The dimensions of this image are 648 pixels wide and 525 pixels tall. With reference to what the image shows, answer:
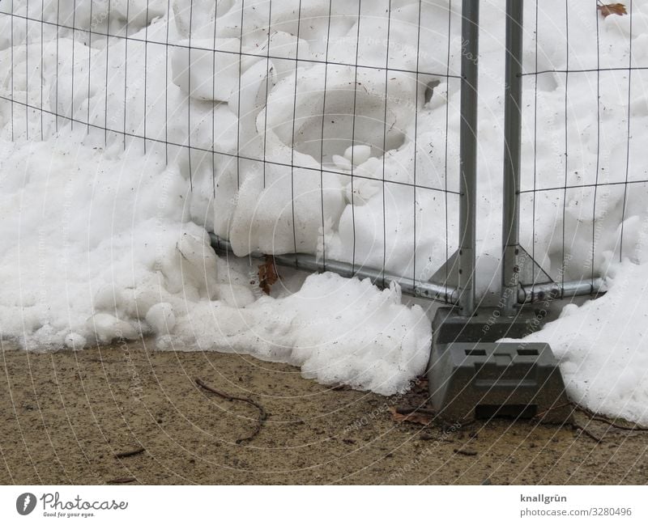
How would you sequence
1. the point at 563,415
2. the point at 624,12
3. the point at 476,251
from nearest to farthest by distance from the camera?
the point at 563,415 → the point at 476,251 → the point at 624,12

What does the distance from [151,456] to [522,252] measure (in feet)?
5.38

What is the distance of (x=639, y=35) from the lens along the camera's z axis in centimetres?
434

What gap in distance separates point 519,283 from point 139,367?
1.52m

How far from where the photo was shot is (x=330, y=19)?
184 inches

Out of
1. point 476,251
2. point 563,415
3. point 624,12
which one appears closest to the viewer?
point 563,415

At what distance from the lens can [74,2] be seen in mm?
6426

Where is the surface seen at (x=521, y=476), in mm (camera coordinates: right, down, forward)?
(595, 645, 2807)

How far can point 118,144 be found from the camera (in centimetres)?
482

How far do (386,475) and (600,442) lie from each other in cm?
72

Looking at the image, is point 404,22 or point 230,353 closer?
point 230,353

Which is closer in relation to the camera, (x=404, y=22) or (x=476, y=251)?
(x=476, y=251)

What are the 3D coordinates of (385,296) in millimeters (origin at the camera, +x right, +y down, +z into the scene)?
(245, 136, 3734)

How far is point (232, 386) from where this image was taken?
344cm

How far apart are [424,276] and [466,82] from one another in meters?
0.81

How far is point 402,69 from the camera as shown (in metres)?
4.40

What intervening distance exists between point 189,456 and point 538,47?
2.64 meters

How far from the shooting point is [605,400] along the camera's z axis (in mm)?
3150

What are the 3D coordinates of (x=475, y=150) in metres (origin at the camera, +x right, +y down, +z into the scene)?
(0.58, -0.43, 3.56)

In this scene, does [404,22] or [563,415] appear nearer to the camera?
[563,415]

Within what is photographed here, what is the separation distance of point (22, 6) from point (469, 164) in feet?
14.8

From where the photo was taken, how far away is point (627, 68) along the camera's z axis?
4070mm

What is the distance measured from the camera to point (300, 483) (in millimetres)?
2783
